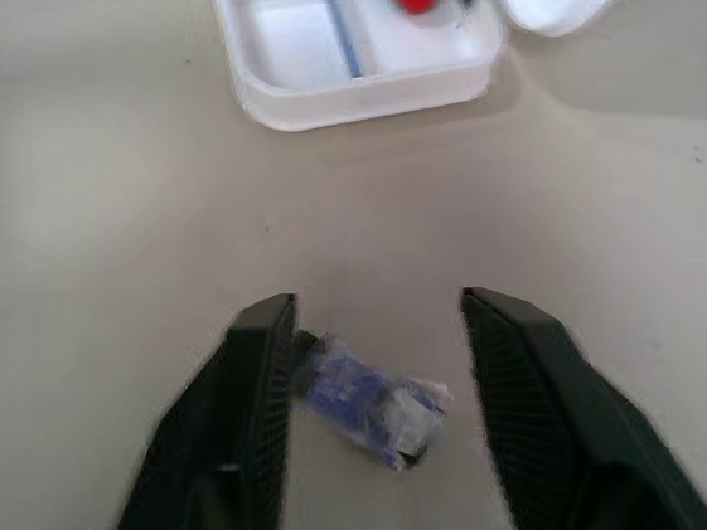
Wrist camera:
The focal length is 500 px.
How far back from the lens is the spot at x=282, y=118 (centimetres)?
Estimated at 15.7cm.
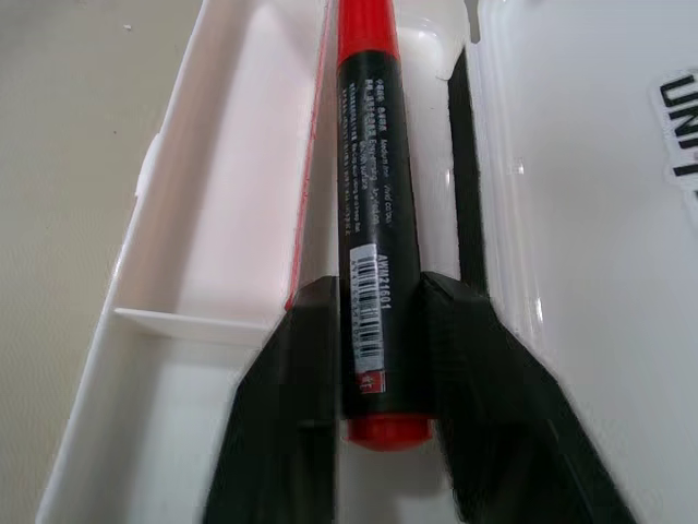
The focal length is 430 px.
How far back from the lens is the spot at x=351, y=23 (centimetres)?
Estimated at 11.9cm.
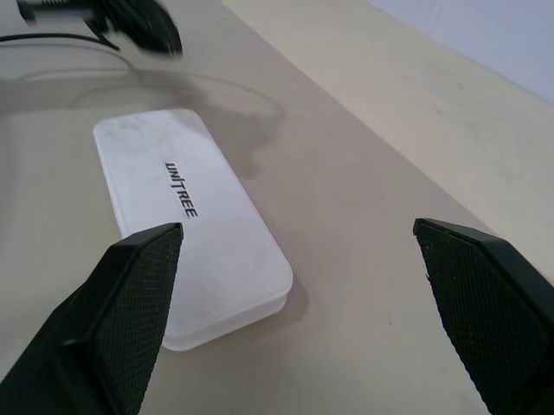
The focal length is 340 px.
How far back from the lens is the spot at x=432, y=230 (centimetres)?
Estimated at 9.3cm.
